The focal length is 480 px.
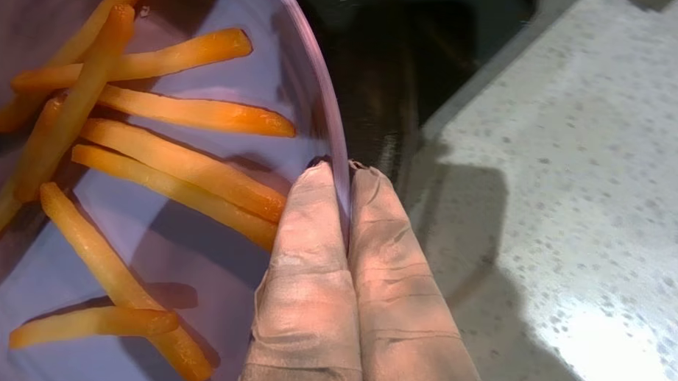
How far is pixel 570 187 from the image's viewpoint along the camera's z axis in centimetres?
21.8

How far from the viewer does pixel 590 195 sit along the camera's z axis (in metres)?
0.216

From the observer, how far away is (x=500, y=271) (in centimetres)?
22.3

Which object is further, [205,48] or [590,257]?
[590,257]

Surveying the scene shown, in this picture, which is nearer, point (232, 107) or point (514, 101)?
point (232, 107)

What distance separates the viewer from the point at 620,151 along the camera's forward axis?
21.4 centimetres

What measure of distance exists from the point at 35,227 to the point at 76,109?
0.059 m

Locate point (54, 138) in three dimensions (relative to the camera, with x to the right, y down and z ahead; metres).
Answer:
(-0.097, -0.018, 0.152)

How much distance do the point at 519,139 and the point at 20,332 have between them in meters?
0.223

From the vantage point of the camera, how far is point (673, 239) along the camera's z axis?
8.12 inches

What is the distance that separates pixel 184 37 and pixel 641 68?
0.619 feet

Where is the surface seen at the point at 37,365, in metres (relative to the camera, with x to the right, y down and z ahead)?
(-0.113, 0.066, 0.164)

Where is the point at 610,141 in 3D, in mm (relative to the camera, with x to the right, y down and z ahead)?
(116, -21, 215)

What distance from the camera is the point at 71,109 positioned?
14.9cm

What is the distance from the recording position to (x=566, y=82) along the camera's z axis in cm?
22.1

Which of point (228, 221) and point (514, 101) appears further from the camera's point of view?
point (514, 101)

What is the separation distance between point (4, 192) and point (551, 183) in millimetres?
224

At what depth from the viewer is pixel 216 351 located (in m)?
0.152

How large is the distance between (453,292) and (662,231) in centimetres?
8.8

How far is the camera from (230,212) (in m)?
0.135

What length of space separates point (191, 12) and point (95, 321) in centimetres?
10.8
